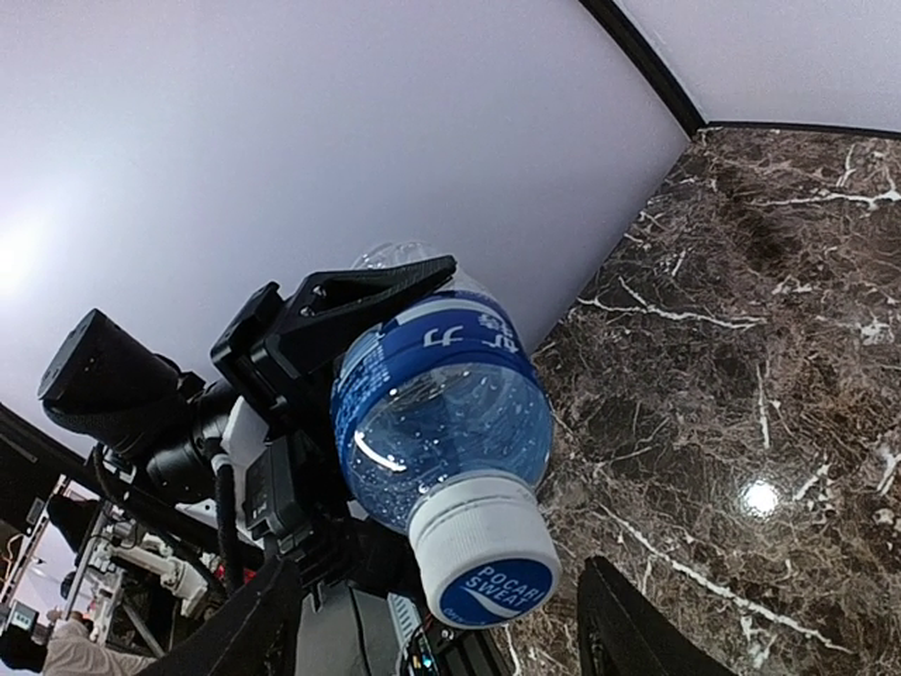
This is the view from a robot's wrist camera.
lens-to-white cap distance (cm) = 9.1
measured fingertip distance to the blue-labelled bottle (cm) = 4.5
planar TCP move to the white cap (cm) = right 0.8 / up 1.2
